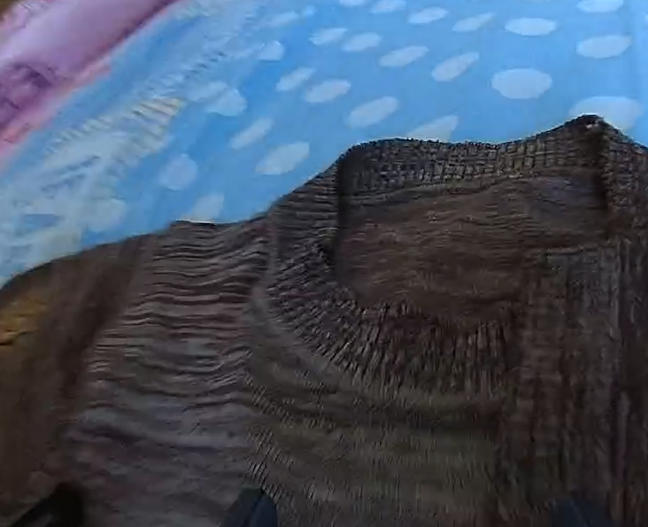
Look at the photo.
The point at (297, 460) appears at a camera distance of 15.2 cm.
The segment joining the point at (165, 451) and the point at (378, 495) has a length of 8.5 cm.
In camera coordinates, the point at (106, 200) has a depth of 36.6 cm.
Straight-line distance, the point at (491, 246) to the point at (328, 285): 5.9 cm.
